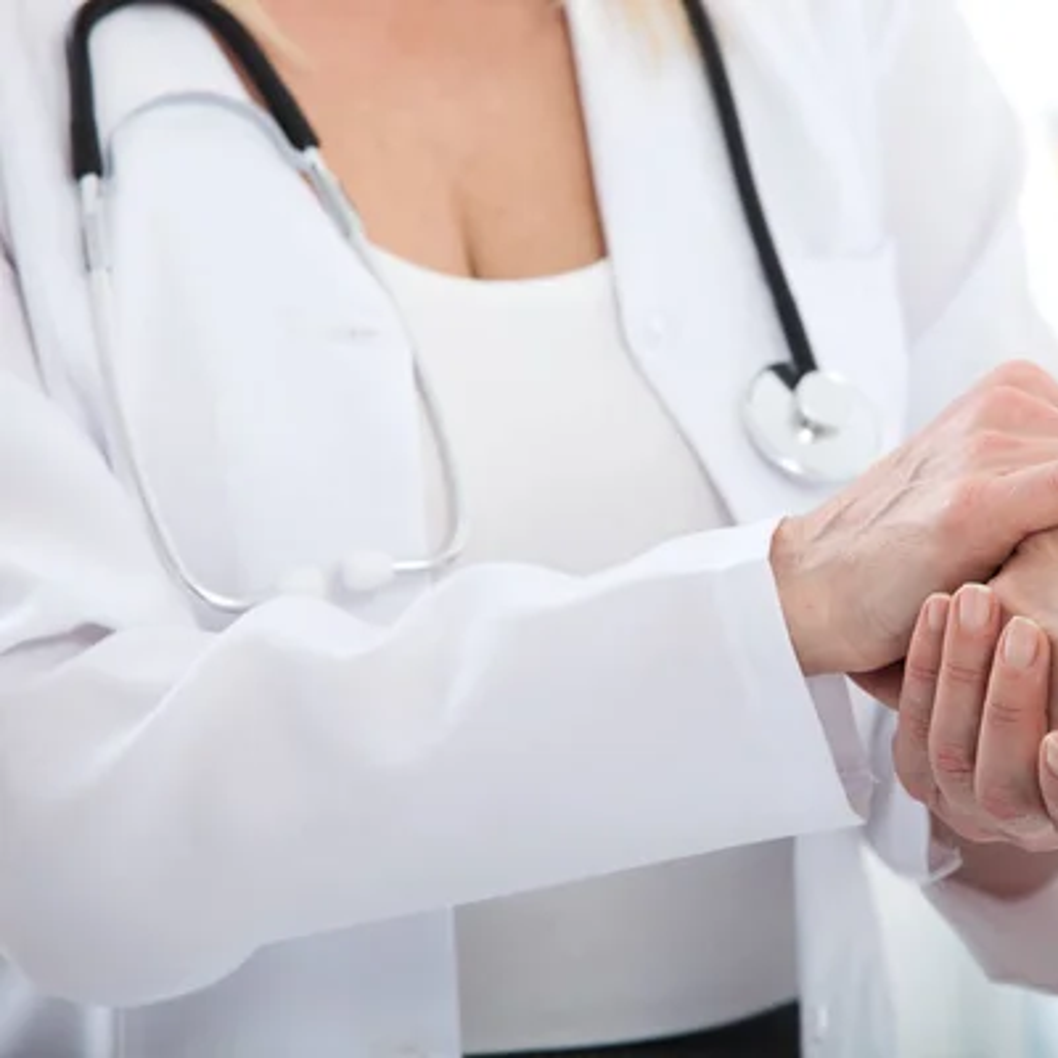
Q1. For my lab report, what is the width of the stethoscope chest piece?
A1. ~4 centimeters.

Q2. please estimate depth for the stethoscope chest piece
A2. ~120 centimeters.

